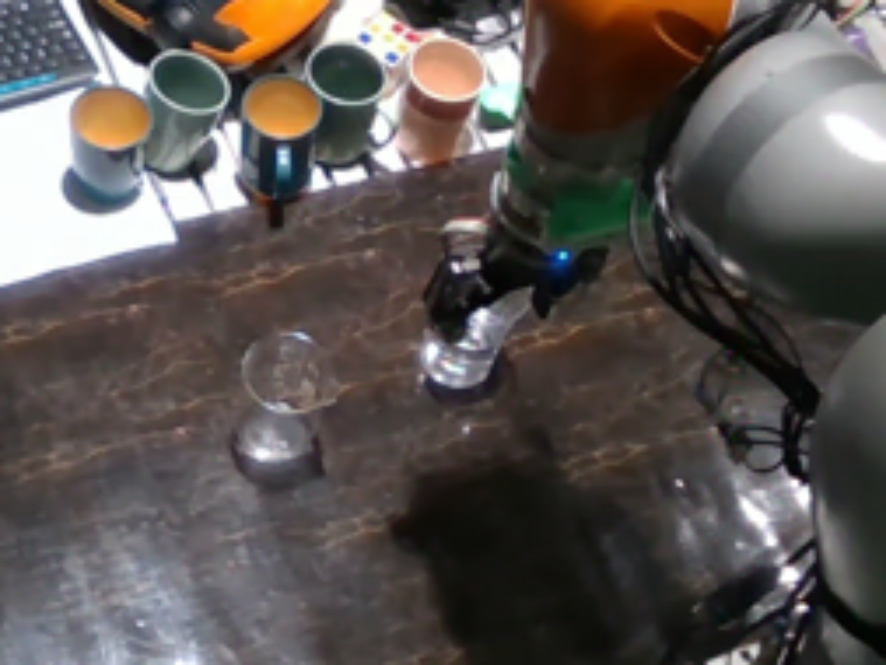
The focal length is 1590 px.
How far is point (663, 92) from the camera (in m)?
1.000
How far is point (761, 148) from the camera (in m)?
0.845
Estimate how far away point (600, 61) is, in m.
0.980
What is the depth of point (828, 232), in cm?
82.8
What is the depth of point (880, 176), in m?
0.815
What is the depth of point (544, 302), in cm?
134.3
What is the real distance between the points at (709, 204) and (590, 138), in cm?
18.9
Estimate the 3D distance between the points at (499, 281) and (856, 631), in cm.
50.2
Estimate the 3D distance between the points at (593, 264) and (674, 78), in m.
0.305
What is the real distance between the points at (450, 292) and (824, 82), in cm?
42.7
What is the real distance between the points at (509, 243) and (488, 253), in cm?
3.3
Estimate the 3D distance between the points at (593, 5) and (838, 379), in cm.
32.7
